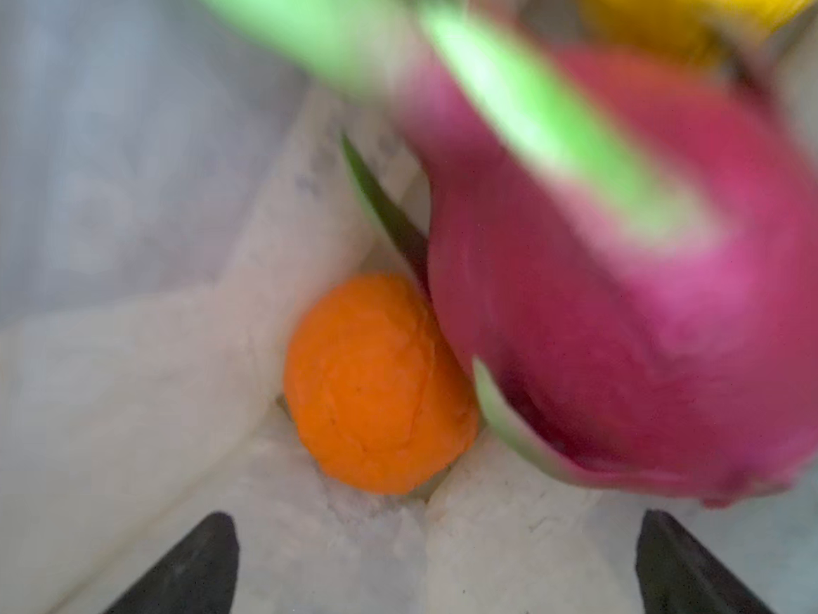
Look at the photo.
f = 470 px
Give me the depth of the pink dragon fruit at (x=660, y=301). Report lengths in millimetres.
78 millimetres
need to line up on the pink dragon fruit at (x=660, y=301), how much each way
Report lengths in millimetres.
Right: 38 millimetres / up: 48 millimetres
